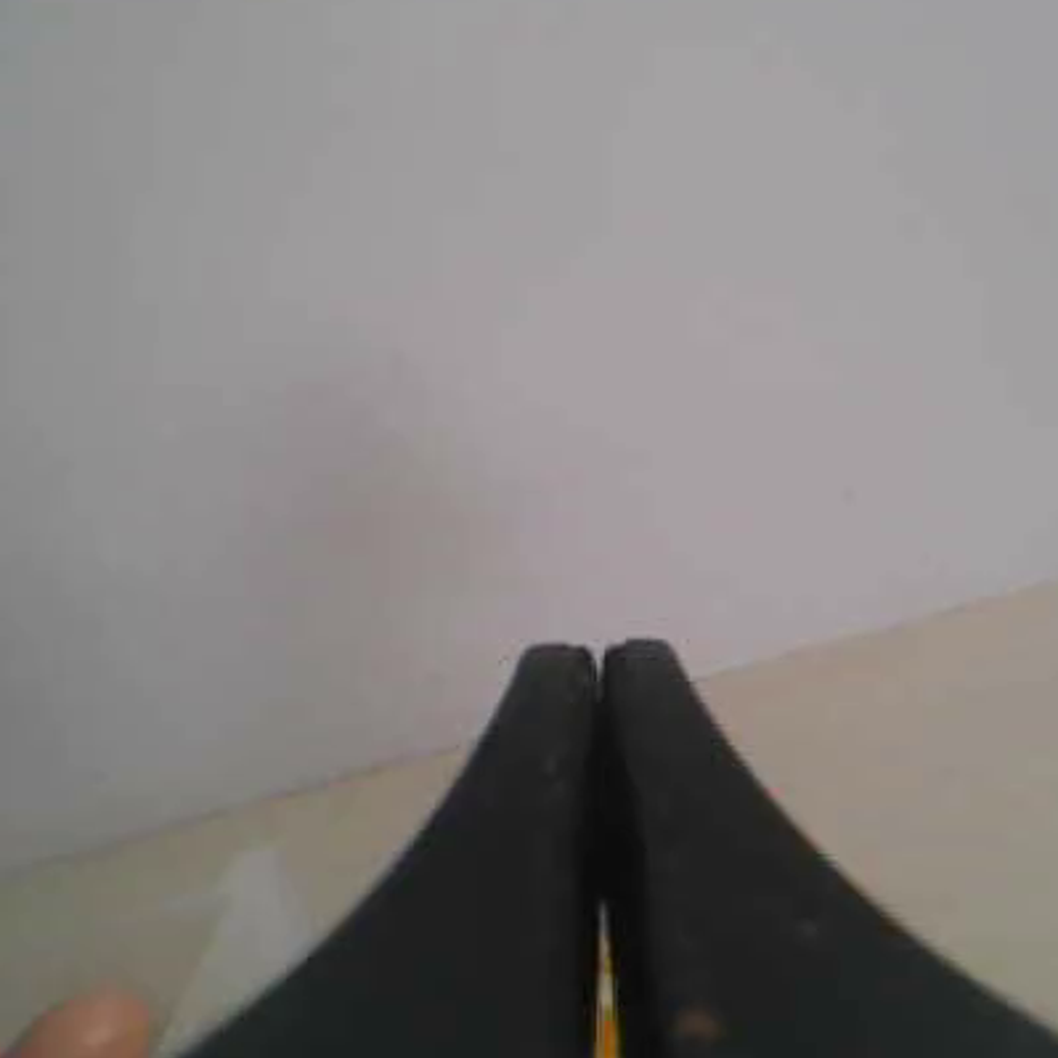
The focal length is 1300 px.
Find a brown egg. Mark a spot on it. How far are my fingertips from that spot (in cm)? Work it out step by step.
Where the fingertips would meet: at (597, 744), depth: about 12.0 cm
Brown egg: at (102, 1024), depth: about 50.1 cm
Ahead = object depth - fingertip depth = 50.1 - 12.0 = 38.1 cm
Right of the fingertips: about -18.3 cm
Down from the fingertips: about 21.2 cm
Straight-line distance = sqrt(ahead^2 + right^2 + down^2) = sqrt(38.1^2 + (-18.3)^2 + 21.2^2) = 47.3 cm
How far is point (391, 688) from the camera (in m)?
0.73
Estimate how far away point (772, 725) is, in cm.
64.0
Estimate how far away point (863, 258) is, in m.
0.67
